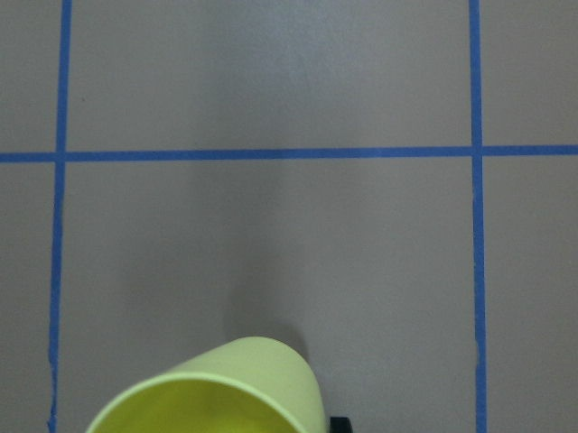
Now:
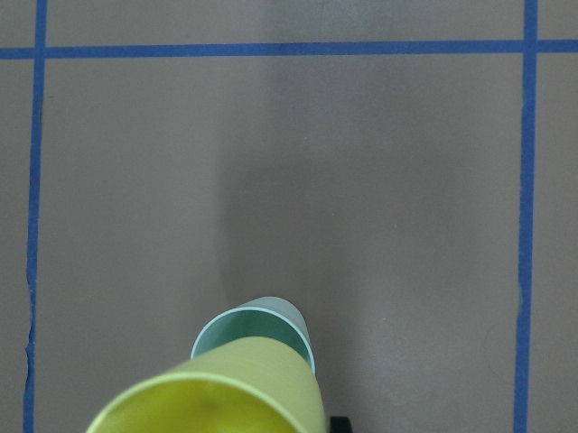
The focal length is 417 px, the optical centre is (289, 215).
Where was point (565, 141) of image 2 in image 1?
[507, 226]
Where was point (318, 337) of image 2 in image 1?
hidden
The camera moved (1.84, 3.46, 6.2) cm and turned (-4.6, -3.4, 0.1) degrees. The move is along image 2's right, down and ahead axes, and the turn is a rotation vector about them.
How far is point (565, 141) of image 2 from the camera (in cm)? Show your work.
Match in image 1: (507, 226)
Lens distortion: small
With the camera's turn undone = (507, 226) rotated by (4.6, 3.4, -0.1) degrees = (540, 192)
Shift in y = 192 - 141 = 51 px
Pixels from centre = 192 - 215 = -23 px
Depth = (focal length * move down - pixels from centre * move ahead) / shift = (417 * 3.46 - (-23) * 6.2) / 51 = (1442.82 - (-142.6)) / 51 = 1585.42 / 51 = 31.1 cm
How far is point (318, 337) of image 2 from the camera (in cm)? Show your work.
Match in image 1: hidden, so can't triangulate
Estimated depth ~ 32.2 cm
